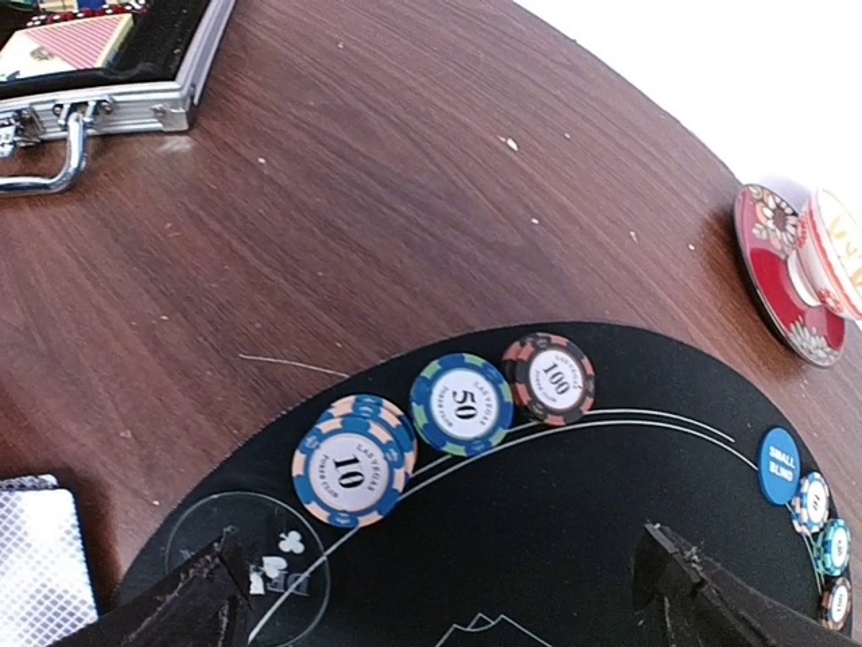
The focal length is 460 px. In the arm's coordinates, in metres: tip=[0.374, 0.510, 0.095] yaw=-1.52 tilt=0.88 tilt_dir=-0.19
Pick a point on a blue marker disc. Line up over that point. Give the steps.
Blue marker disc: pixel (779, 472)
Where the gripper would land: (392, 545)
Gap right in the image: about 0.237 m
Gap up in the image: about 0.013 m
Image right, in the arm's axes = (cos(yaw), sin(yaw)) = (cos(-1.52), sin(-1.52)) = (0.051, -0.999)
Image up, in the arm's axes = (-sin(yaw), cos(yaw)) = (0.999, 0.051)
Move = gap right * image right + gap up * image up = 0.237 * (0.051, -0.999) + 0.013 * (0.999, 0.051) = (0.025, -0.236) m
Target = tip + move = (0.374, 0.510) + (0.025, -0.236) = (0.399, 0.274) m
Distance to move = sqrt(0.025^2 + (-0.236)^2) = 0.237 m
Lined up to begin with (within 0.02 m)? 0.237 >= 0.02, so no
